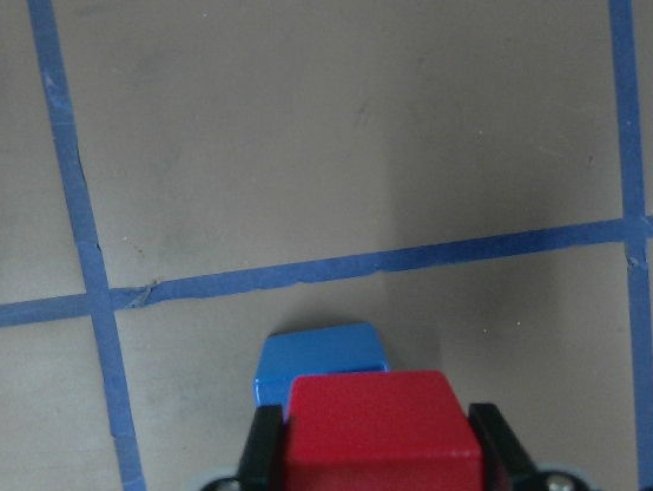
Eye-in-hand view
Operator: Next: the blue block @ 317,361 or the red block @ 382,431, which is closer to the camera?
Robot: The red block
Operator: Is the surface at 86,425 less than 20 centimetres from the camera?
Robot: No
Operator: Determine whether the surface at 311,466 is located at a distance greater than 8.3 centimetres from the camera.
Robot: Yes
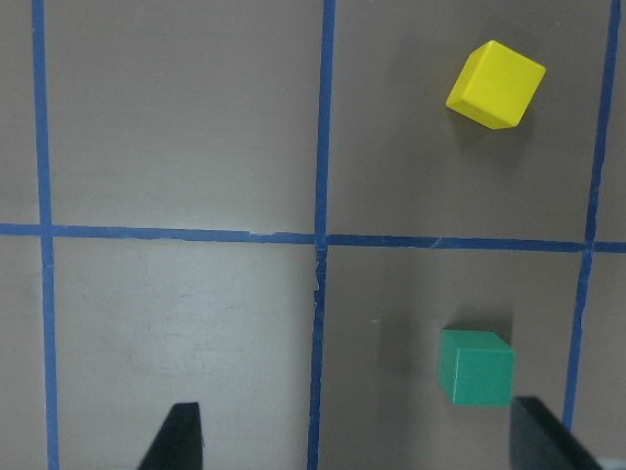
Operator: Is the surface at 488,238 less than 60 centimetres from the camera?
Robot: Yes
Operator: Determine whether the green block @ 475,367 is located at a distance greater than 20 centimetres from the camera.
Robot: Yes
